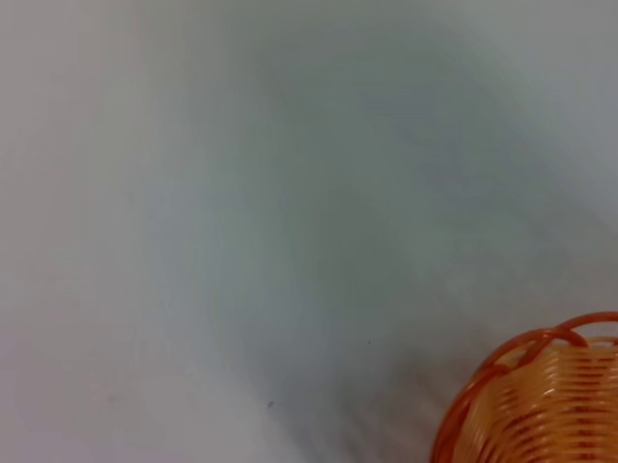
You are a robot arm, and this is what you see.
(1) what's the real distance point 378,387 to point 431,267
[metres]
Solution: 0.049 m.
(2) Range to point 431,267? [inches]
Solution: 8.7 in.
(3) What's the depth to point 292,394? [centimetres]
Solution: 19.7 cm.
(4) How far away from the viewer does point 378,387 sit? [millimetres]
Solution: 203 mm.
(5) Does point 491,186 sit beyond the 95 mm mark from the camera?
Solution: Yes.
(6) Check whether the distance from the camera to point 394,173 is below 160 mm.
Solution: No.
